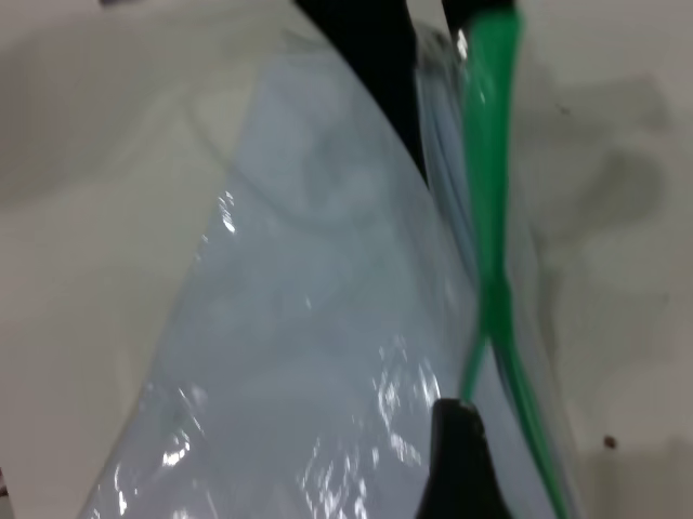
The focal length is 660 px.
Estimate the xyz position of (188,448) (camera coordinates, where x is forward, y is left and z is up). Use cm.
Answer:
(29.5, 6.8, -8.2)

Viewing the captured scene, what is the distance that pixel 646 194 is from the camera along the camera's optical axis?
0.872 ft

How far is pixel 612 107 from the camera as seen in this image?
0.281 m

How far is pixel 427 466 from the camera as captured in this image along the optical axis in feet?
0.852

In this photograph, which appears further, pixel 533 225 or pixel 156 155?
pixel 156 155

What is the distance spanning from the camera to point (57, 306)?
13.45 inches

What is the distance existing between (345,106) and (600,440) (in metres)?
0.188

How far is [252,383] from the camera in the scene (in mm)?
294

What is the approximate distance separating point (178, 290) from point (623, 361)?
200 millimetres

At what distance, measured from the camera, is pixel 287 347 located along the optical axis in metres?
0.294

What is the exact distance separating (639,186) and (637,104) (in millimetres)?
37

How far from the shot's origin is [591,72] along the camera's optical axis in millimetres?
289

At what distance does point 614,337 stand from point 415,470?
0.303 feet

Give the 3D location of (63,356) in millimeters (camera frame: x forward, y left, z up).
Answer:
(331, 138, -46)

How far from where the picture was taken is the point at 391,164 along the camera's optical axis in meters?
0.306

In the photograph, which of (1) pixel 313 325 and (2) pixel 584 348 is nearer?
(2) pixel 584 348

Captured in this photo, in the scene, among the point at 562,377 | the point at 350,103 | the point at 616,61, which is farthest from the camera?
the point at 350,103

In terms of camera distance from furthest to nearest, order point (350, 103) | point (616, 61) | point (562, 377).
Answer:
point (350, 103)
point (616, 61)
point (562, 377)

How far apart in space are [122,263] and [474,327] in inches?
7.13

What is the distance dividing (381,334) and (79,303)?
161mm

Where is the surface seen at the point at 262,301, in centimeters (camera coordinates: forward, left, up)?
(30.5, 3.6, -1.7)

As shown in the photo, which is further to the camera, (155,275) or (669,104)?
(155,275)

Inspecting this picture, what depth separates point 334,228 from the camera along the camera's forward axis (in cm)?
30.6
